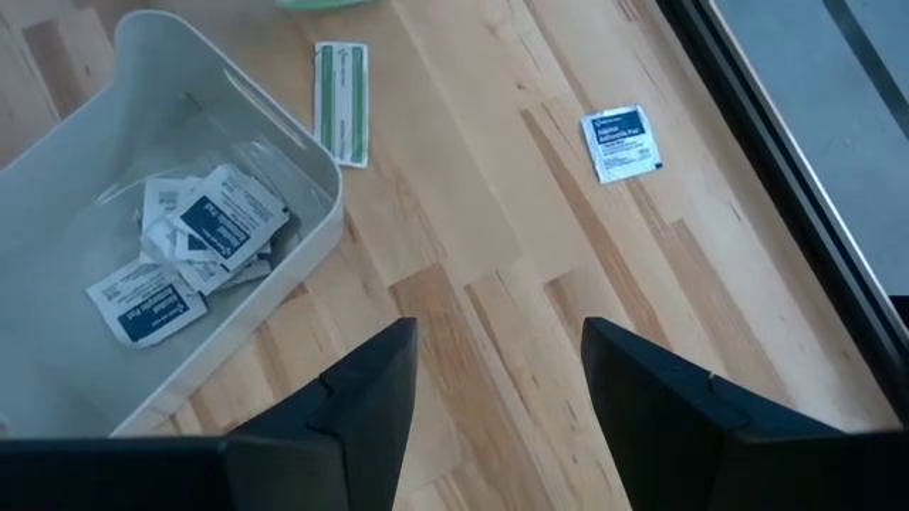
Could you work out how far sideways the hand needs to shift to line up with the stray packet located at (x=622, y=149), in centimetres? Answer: right 10.1
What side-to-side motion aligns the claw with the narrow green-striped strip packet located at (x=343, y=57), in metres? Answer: left 0.093
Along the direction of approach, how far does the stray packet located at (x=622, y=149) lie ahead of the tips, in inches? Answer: 9.2
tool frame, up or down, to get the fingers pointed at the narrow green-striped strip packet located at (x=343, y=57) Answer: up
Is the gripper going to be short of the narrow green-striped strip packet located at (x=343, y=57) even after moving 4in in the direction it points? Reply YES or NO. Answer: YES
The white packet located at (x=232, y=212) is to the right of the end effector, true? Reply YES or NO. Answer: NO
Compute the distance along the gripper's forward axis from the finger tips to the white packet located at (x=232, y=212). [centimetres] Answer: 17.1
